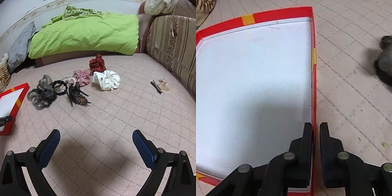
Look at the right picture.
Tell me the distance from the camera to the point at column 351, row 45.
A. 19.3 centimeters
B. 10.1 centimeters
Answer: A
Does the point at column 391, row 29 or the point at column 197, row 52 sit farther from the camera?
A. the point at column 391, row 29
B. the point at column 197, row 52
Answer: B
which one closer to camera, the point at column 346, row 147 or the point at column 323, row 43?
A. the point at column 346, row 147
B. the point at column 323, row 43
Answer: A
Could you estimate how far the point at column 289, row 75 is from the camera?
A. 26.7 centimeters
B. 17.8 centimeters
C. 40.0 centimeters
Answer: B
From the camera, how far is the point at column 310, row 63?
A. 11.9 centimeters
B. 18.1 centimeters
Answer: B
how far is it the point at column 391, row 29 to the point at column 351, row 45
A. 6.2 centimeters
B. 10.0 centimeters
Answer: B
